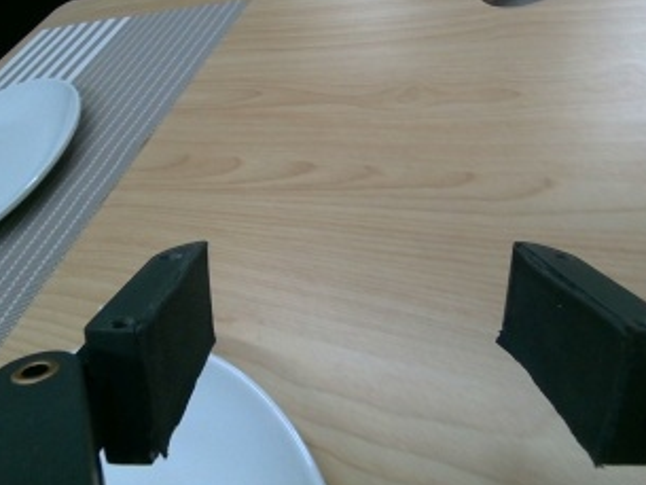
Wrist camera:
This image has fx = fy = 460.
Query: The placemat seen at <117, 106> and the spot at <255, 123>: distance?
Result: 14.4 cm
